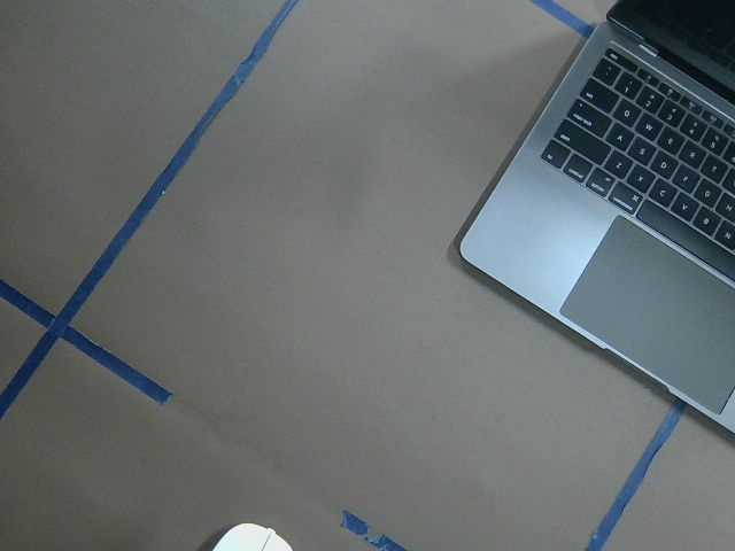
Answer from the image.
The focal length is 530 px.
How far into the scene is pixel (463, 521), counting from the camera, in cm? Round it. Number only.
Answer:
37
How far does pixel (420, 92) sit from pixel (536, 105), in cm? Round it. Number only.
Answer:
9
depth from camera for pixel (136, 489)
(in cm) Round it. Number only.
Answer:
36
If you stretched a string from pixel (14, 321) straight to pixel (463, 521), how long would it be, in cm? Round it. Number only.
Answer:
34
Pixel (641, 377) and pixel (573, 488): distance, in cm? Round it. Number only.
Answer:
9
